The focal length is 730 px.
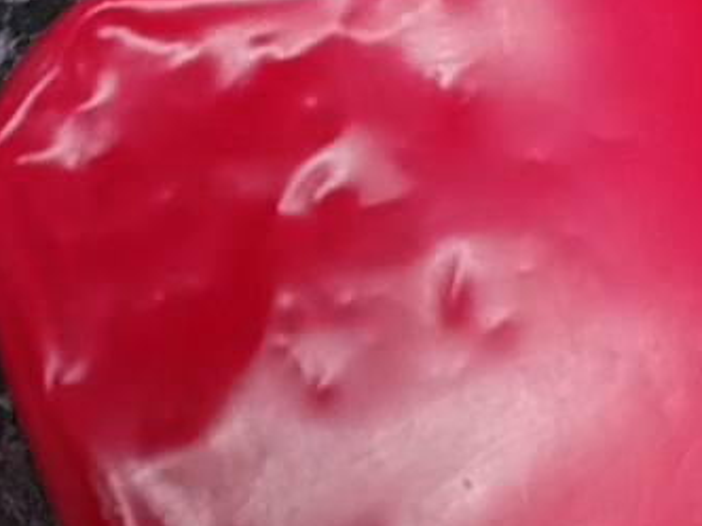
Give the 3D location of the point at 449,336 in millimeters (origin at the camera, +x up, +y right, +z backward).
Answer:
(-7, 10, -73)

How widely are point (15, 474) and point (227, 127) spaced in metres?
0.082

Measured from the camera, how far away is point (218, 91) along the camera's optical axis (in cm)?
6.3

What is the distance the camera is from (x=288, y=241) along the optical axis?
0.215ft

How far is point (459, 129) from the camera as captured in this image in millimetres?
73

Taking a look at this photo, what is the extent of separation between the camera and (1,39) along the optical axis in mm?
109

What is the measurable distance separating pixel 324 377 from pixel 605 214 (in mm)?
39

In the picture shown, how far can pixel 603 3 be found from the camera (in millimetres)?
81

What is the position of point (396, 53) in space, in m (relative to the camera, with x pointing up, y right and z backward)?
(0.021, 0.004, -0.070)

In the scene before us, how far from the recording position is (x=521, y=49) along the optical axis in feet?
0.250

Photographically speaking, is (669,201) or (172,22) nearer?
(172,22)

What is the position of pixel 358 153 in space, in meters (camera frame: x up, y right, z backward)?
(0.010, 0.001, -0.068)

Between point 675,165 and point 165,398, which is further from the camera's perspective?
point 675,165

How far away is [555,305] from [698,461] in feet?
0.121

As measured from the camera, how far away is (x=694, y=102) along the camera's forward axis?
88 millimetres

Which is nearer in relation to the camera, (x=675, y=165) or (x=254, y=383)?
(x=254, y=383)

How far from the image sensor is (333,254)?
0.221ft

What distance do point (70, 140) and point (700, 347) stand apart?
3.18 inches

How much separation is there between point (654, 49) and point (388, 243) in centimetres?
4.6

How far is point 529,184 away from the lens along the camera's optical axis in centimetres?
7.7
